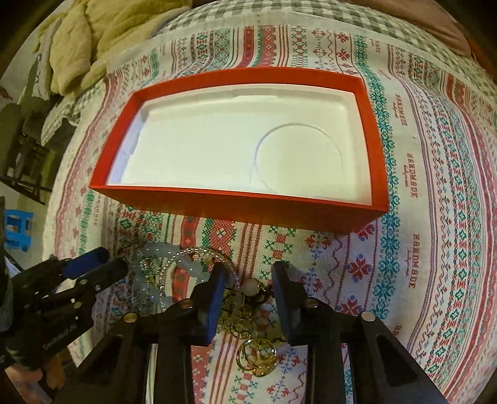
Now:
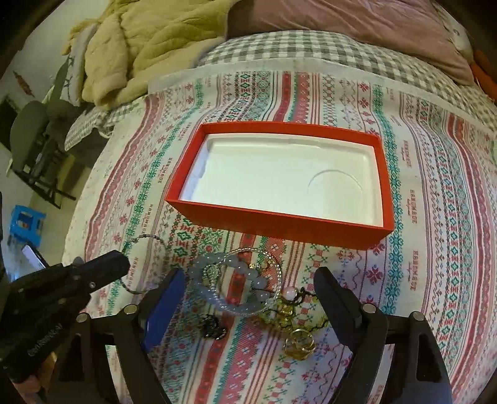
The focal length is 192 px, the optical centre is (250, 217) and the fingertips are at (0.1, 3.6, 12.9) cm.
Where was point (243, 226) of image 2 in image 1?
[183, 207]
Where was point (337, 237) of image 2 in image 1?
[305, 218]
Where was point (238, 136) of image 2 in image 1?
[176, 97]
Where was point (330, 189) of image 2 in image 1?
[294, 149]
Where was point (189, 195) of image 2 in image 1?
[119, 177]
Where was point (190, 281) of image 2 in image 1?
[134, 276]
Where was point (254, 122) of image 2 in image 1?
[194, 76]
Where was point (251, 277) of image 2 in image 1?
[195, 272]
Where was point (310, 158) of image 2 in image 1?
[265, 111]
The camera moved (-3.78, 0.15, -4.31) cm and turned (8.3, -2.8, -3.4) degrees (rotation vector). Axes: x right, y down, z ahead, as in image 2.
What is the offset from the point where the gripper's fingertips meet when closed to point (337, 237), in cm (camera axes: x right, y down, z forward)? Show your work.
Same point in image 1: (305, 218)
Lens distortion: too large to triangulate
Depth ≈ 14.2 cm
Right of the camera ≈ 7.0 cm
Down from the camera ≈ 1.6 cm
Offset = (right, down, depth) - fingertips = (7.0, 1.6, 14.2) - (0.1, 3.6, 12.9) = (6.9, -2.0, 1.3) cm
Is that point where the fingertips would close? no
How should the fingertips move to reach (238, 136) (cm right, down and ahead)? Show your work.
Same point in image 1: (176, 97)
Lens distortion: too large to triangulate
Depth ≈ 18.5 cm
Right of the camera ≈ -1.2 cm
Down from the camera ≈ -8.3 cm
Offset = (right, down, depth) - fingertips = (-1.2, -8.3, 18.5) - (0.1, 3.6, 12.9) = (-1.3, -11.9, 5.6) cm
Is that point where the fingertips would close? no
